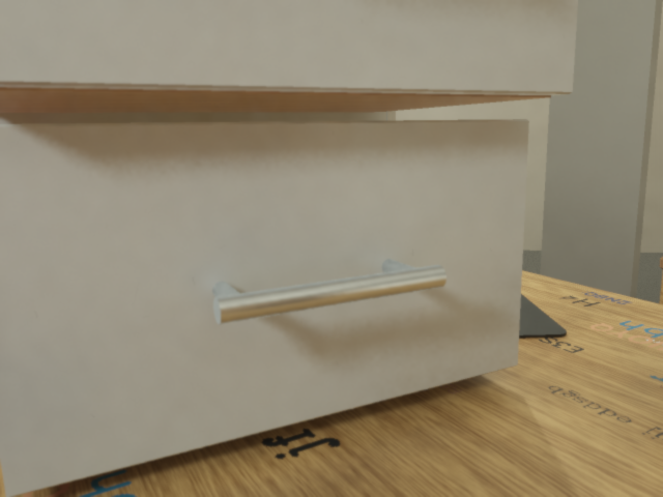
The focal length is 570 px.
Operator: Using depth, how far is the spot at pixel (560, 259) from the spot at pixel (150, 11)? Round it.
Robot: 213 centimetres
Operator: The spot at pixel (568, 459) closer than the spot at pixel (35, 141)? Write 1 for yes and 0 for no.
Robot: 0
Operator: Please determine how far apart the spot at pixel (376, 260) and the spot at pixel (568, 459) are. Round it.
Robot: 13 centimetres
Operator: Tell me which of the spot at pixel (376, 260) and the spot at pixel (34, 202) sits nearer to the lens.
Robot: The spot at pixel (34, 202)
